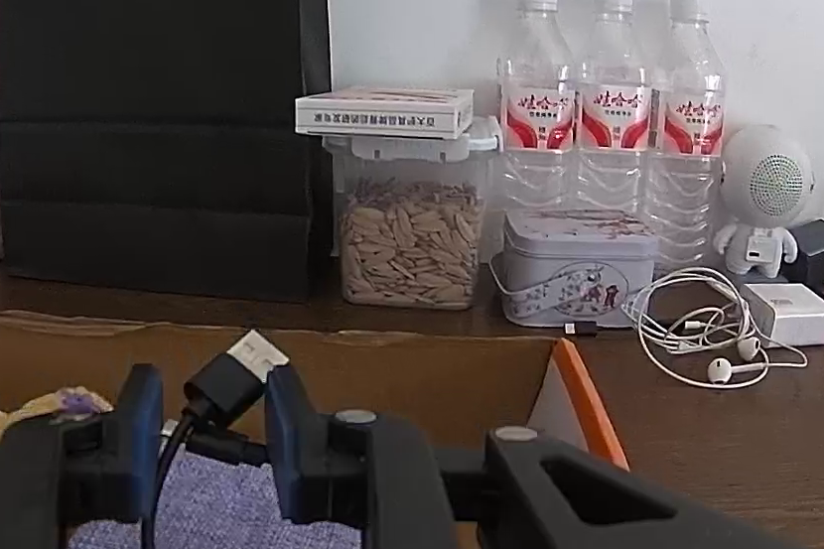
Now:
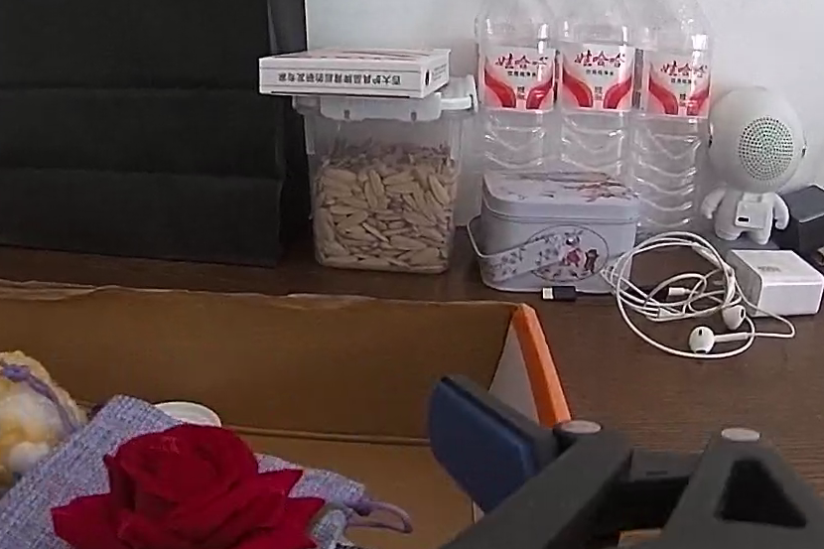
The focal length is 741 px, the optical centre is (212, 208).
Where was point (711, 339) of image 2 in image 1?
[728, 369]
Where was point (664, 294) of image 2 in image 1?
[682, 327]
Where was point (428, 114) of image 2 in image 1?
[457, 154]
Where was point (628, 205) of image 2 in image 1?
[647, 241]
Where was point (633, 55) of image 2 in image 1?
[650, 95]
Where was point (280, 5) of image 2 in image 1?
[308, 45]
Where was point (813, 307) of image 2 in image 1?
[823, 337]
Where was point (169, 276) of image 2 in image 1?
[198, 312]
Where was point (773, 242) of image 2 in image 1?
[783, 276]
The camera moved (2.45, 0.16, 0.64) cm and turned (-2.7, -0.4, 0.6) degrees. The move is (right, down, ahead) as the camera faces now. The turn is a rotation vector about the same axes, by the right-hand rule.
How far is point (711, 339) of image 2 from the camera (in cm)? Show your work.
Match in image 1: (728, 369)
Lens distortion: too large to triangulate
Estimated depth ≈ 34.2 cm
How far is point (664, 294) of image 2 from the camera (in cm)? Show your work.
Match in image 1: (682, 327)
Lens distortion: too large to triangulate
Estimated depth ≈ 41.2 cm
